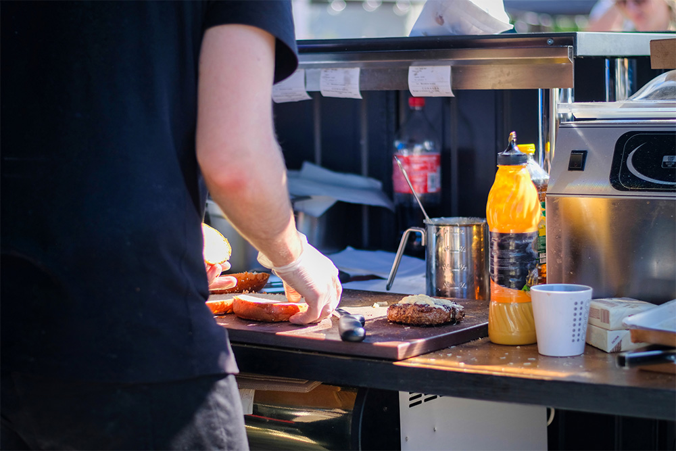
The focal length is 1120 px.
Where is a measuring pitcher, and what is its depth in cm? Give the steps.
Pixel: (451, 257)
Edges: (409, 228), (489, 285)
Apparent size = √((489 - 409)² + (285 - 228)²) = 98 px
Physical size ≈ 15.5 cm
Distance from the camera = focal length · physical size / apparent size = 1120 · 15.5 / 98 = 177.1 cm
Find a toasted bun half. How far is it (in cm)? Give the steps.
Pixel: (266, 307)
Edges: (232, 305), (307, 309)
Apparent size = √((307 - 232)² + (309 - 305)²) = 75 px
Physical size ≈ 10.7 cm
Distance from the camera = focal length · physical size / apparent size = 1120 · 10.7 / 75 = 159.8 cm
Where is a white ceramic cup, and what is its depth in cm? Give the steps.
Pixel: (560, 318)
Edges: (560, 283), (561, 356)
Apparent size = √((561 - 560)² + (356 - 283)²) = 73 px
Physical size ≈ 9.4 cm
Distance from the camera = focal length · physical size / apparent size = 1120 · 9.4 / 73 = 144.2 cm
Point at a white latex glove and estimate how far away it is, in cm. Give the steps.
Pixel: (309, 282)
Edges: (298, 233), (328, 316)
Apparent size = √((328 - 298)² + (316 - 233)²) = 88 px
Physical size ≈ 11.6 cm
Distance from the camera = focal length · physical size / apparent size = 1120 · 11.6 / 88 = 147.6 cm
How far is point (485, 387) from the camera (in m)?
1.375
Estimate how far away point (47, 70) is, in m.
1.280
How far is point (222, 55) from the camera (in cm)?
127.2
